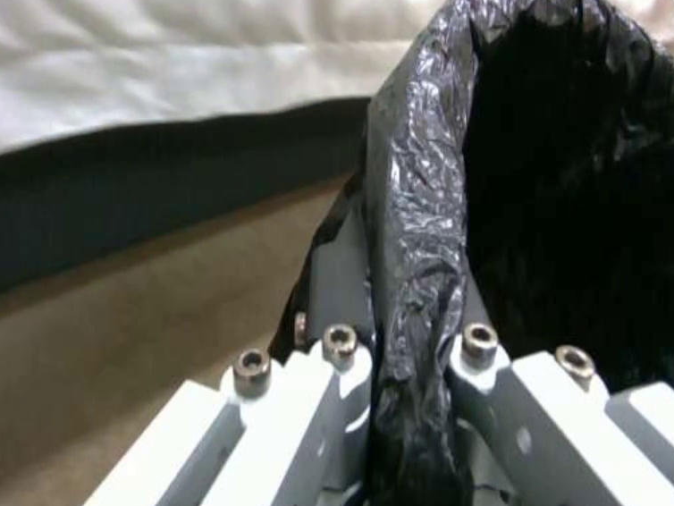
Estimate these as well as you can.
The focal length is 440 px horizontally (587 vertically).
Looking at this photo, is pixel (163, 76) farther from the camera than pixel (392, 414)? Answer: yes
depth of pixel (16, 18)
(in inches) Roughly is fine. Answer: 6 in from the camera.
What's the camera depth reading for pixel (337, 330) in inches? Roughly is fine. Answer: The depth is 4 in.
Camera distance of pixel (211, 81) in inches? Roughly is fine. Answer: About 9 in from the camera.
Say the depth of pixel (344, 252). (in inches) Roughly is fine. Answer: Somewhere near 5 in.
